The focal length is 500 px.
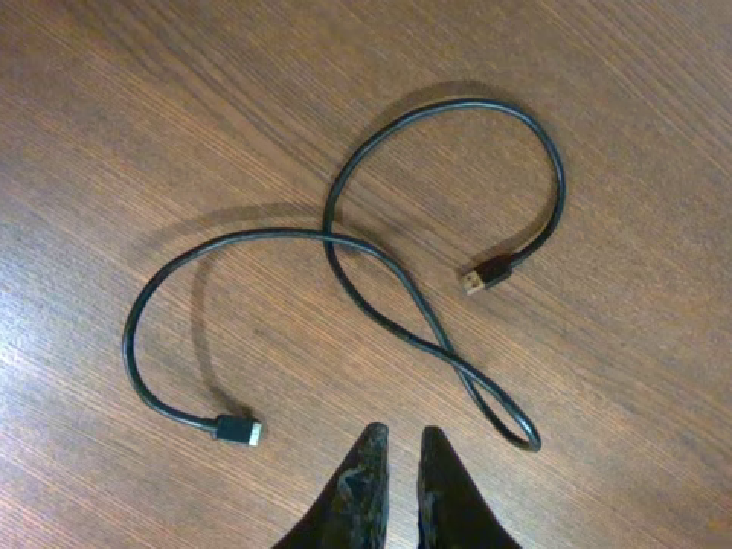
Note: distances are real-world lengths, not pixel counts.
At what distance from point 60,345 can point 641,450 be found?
0.369 meters

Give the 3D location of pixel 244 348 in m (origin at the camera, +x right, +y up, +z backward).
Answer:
(-0.071, -0.044, -0.302)

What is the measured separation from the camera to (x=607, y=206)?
308 mm

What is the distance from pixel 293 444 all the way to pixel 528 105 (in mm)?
255

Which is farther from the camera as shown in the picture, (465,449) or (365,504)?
(465,449)

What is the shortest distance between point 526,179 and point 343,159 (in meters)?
0.115

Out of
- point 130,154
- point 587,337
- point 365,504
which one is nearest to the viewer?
point 365,504

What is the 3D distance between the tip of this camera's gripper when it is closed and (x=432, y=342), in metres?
0.216

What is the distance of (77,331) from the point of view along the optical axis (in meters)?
0.296

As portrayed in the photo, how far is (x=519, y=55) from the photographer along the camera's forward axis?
0.982 feet

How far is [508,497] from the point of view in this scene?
0.316 metres

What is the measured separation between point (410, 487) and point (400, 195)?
0.183m

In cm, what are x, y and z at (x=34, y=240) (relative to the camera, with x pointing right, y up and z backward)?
(-18.3, 1.9, -29.2)

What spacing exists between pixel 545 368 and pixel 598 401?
0.148 ft

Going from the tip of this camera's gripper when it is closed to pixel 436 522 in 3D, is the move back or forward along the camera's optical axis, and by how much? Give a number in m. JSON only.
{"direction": "back", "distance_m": 0.027}

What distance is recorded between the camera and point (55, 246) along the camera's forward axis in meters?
0.293

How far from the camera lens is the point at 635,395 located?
31.6 centimetres

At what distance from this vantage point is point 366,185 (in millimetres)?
299

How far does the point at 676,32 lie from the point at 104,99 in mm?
353

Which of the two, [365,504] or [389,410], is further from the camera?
[389,410]

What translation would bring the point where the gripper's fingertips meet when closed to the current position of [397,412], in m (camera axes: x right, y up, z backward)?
(0.012, -0.052, -0.214)

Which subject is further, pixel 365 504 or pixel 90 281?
pixel 90 281

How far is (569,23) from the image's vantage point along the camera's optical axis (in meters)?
0.300

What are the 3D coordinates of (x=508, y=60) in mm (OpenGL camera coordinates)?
(89, 133, -299)

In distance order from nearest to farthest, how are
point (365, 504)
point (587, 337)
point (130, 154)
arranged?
point (365, 504) → point (130, 154) → point (587, 337)

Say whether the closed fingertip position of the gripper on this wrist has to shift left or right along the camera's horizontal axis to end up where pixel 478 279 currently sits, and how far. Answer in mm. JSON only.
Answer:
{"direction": "right", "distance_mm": 61}

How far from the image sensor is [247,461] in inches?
12.05
